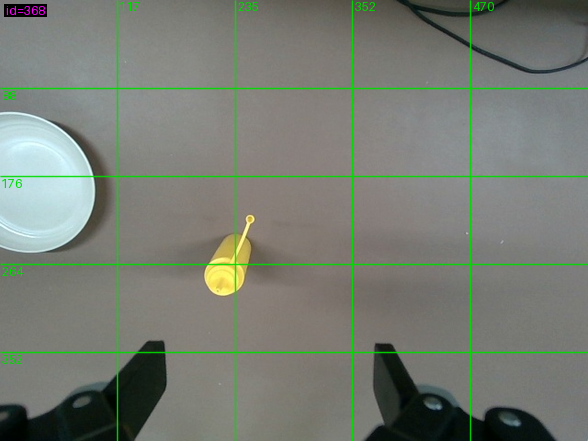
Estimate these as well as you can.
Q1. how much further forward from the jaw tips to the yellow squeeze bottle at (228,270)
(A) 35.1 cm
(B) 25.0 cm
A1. (B)

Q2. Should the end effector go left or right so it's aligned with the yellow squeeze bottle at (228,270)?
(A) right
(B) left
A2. (B)

